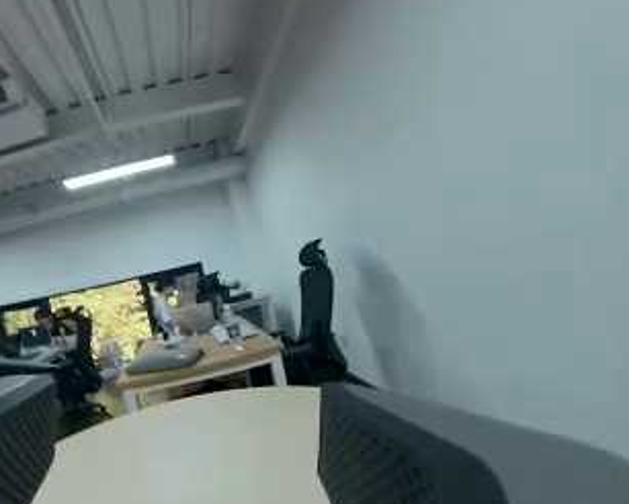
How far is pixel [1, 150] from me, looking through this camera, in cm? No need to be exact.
about 167 cm
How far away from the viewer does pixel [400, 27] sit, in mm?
about 1172 mm
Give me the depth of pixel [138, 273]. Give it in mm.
about 3773 mm
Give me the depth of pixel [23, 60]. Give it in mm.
about 1246 mm
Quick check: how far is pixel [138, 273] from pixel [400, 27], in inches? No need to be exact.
about 158 in
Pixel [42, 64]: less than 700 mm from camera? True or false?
false
